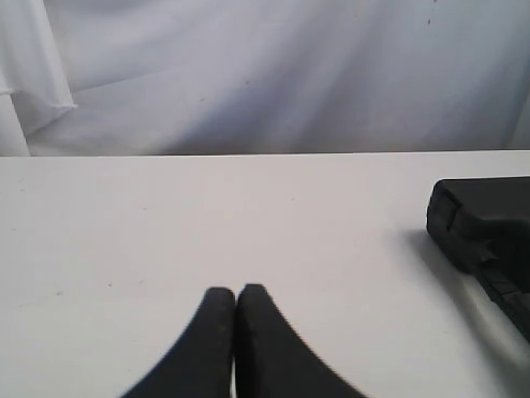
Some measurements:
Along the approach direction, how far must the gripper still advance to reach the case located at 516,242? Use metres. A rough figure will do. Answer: around 0.28 m
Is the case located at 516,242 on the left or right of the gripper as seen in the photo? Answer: right
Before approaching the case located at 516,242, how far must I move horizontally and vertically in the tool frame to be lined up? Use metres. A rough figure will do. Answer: 0.22 m to the right and 0.10 m down
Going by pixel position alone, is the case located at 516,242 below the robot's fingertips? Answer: no
